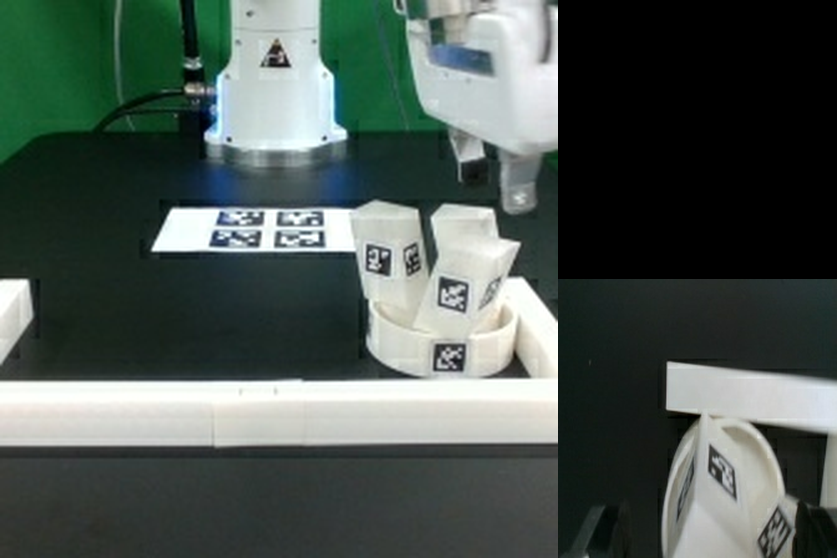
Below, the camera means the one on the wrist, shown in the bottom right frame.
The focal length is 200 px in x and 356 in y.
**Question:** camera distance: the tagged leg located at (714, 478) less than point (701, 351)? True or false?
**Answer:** true

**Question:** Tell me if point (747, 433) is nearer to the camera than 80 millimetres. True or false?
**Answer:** false

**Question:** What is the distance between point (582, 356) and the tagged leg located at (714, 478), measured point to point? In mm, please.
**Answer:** About 133 millimetres apart.

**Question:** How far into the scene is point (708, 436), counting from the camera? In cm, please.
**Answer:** Maybe 13 centimetres.

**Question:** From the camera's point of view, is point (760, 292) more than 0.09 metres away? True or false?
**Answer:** true

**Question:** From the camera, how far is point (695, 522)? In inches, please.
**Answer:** It's roughly 4 inches from the lens.

